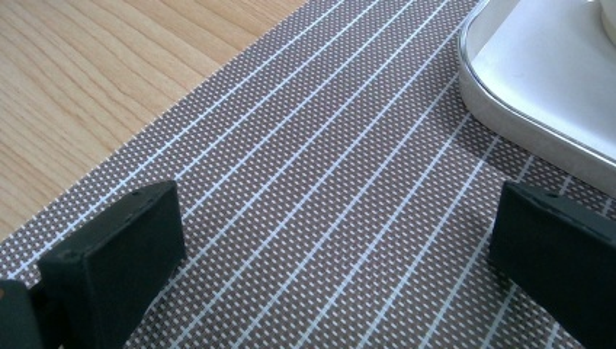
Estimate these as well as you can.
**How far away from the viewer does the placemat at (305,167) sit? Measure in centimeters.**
11 cm

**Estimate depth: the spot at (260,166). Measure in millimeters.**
108 mm

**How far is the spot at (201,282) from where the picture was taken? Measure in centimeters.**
9 cm

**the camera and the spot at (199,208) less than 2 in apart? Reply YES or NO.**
NO

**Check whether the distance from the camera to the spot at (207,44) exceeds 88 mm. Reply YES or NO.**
YES

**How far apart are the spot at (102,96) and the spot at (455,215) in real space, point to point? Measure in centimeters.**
14 cm

